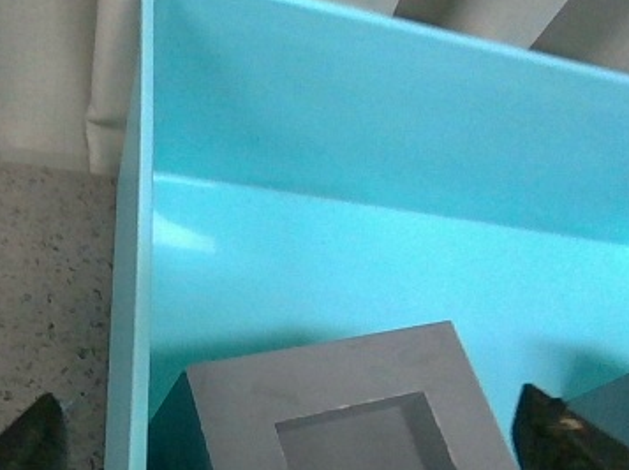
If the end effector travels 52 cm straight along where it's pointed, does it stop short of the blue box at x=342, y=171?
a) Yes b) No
b

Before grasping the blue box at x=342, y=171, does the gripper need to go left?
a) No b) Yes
a

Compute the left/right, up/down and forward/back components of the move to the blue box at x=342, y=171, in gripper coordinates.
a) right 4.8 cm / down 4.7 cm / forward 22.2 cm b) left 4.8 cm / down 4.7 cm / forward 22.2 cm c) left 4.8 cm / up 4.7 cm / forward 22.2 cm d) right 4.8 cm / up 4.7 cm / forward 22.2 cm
a

